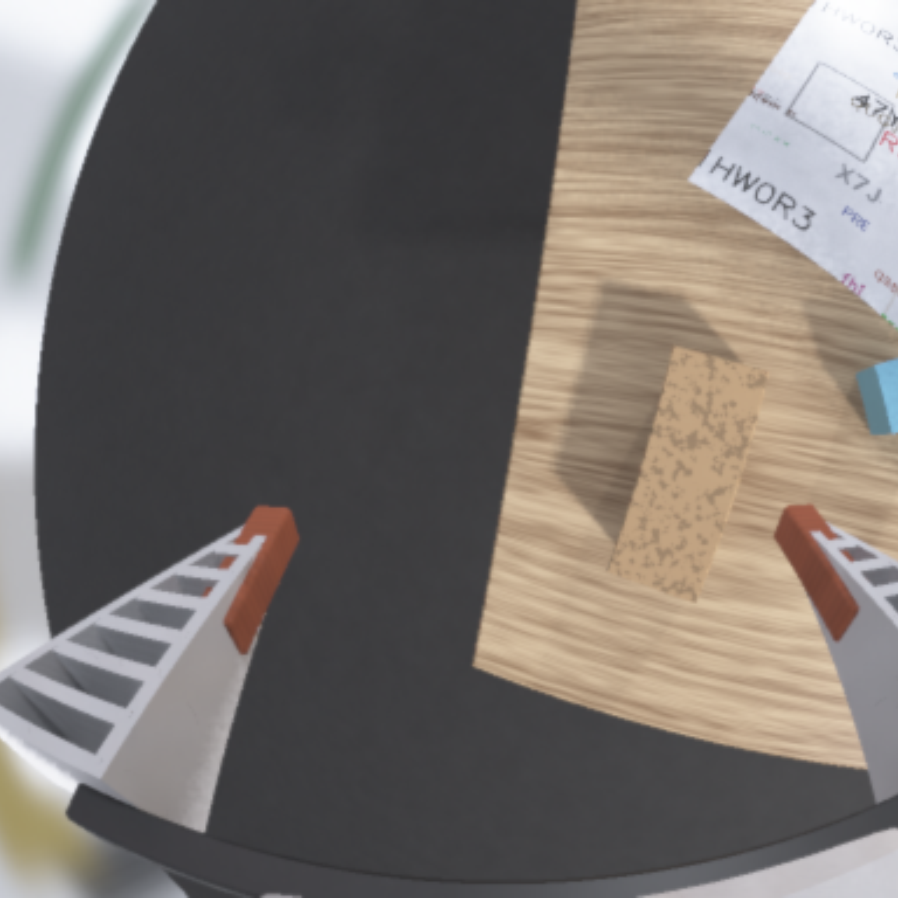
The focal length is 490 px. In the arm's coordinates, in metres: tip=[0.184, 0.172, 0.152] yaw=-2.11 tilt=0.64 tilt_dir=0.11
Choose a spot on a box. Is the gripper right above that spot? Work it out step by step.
Box: pixel (688, 473)
Where the gripper would land if it went straight down: (639, 476)
Error right in the image ~ 0.023 m
Error up in the image ~ 0.004 m
Image right, in the arm's axes = (cos(yaw), sin(yaw)) = (cos(-2.11), sin(-2.11)) = (-0.513, -0.858)
Image up, in the arm's axes = (-sin(yaw), cos(yaw)) = (0.858, -0.513)
Move = error right * image right + error up * image up = 0.023 * (-0.513, -0.858) + 0.004 * (0.858, -0.513) = (-0.008, -0.022) m
New position = tip + move = (0.184, 0.172) + (-0.008, -0.022) = (0.176, 0.150) m
Distance to move = sqrt((-0.008)**2 + (-0.022)**2) = 0.023 m
Lined up (within 0.02 m)? 0.023 >= 0.02, so no
